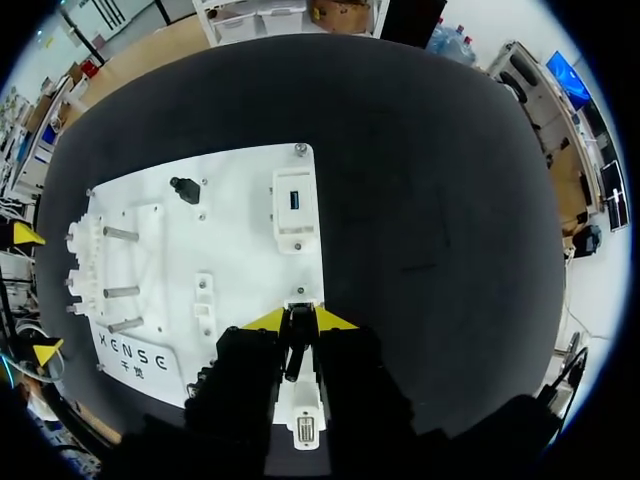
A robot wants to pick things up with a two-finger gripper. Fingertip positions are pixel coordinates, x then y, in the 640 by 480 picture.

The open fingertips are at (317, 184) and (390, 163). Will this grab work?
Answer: No

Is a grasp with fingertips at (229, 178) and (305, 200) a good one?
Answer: No

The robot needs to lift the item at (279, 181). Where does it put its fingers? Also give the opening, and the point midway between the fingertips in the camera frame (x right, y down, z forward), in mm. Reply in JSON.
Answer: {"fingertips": [[261, 215], [332, 209]], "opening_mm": 51, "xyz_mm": [-8, -16, 150]}

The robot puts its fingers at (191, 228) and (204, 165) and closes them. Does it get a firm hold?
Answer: Yes

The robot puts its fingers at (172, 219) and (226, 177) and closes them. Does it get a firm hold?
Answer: Yes

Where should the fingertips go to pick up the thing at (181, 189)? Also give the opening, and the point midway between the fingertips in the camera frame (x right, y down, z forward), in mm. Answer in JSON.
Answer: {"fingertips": [[180, 233], [215, 160]], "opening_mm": 63, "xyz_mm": [-86, -30, 144]}

